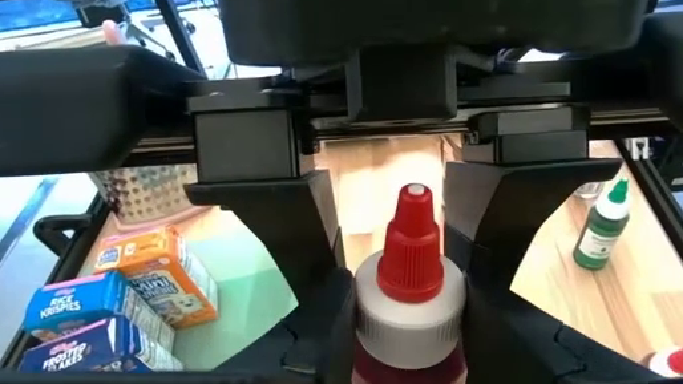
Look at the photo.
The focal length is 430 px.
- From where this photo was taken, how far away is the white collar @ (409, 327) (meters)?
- 0.089 meters
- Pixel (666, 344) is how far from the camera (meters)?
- 0.374 meters
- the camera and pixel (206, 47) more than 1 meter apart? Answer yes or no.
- Yes
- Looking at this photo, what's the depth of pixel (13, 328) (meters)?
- 1.566 meters
